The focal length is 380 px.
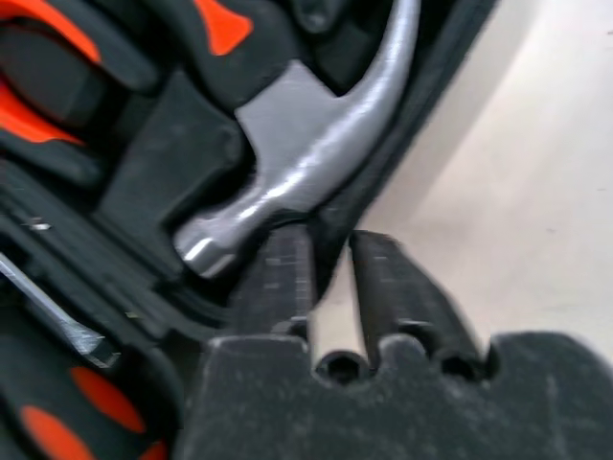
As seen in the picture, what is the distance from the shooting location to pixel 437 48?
104 mm

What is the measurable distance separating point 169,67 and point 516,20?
4.33 inches

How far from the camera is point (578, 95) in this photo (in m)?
0.116

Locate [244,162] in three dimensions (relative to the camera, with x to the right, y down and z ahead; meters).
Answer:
(-0.016, -0.019, 0.110)

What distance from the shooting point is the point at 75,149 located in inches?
4.74

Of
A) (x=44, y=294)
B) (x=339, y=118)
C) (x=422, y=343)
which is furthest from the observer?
(x=44, y=294)

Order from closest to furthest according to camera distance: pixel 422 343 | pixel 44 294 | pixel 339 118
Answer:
1. pixel 422 343
2. pixel 339 118
3. pixel 44 294

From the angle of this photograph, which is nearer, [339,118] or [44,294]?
[339,118]

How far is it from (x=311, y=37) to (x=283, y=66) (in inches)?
0.51

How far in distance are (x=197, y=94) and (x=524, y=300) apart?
119 millimetres

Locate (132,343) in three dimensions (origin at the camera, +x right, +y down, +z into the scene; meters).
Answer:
(-0.054, 0.037, 0.121)

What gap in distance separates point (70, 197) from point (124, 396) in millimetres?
71

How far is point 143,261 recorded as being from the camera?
0.376 ft

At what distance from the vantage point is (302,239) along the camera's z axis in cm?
9.9

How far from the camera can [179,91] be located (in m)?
0.114

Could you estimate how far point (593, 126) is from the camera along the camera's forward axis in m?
0.115

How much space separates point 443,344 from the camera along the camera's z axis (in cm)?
6.4

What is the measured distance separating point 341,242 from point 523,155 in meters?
0.065

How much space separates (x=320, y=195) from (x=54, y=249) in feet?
0.288

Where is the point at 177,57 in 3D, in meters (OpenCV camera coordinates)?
(-0.038, -0.052, 0.115)

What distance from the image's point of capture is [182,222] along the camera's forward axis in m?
0.114

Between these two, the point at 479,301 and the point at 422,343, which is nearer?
the point at 422,343

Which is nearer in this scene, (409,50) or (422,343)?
(422,343)
